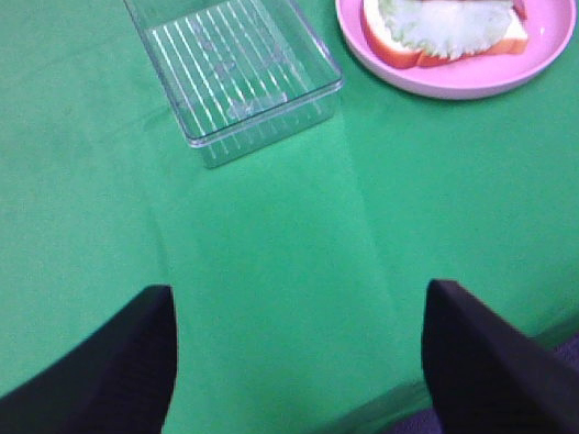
- The plate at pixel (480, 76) on the left side of the tool?
= no
- How far is the plate beyond where the jaws currently end, along the gripper axis? (Unit: centimetres) Just the number.
= 37.4
